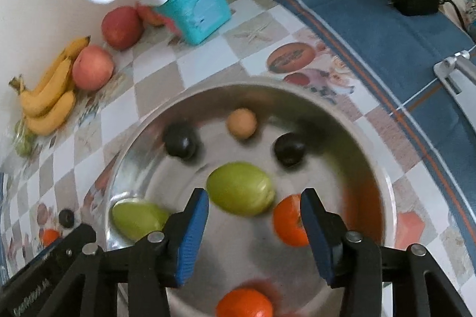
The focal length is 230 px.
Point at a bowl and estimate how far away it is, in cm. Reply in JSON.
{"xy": [383, 177], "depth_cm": 12.7}
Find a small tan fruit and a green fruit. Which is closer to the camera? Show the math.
Small tan fruit: at (241, 123), depth: about 18.4 cm
Green fruit: at (240, 189), depth: about 14.7 cm
Compare the depths: 14.7 < 18.4
Closer to the camera: green fruit
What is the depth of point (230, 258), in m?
0.16
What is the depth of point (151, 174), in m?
0.20
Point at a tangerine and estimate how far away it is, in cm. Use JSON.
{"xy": [290, 220], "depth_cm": 13.5}
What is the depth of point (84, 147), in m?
0.25
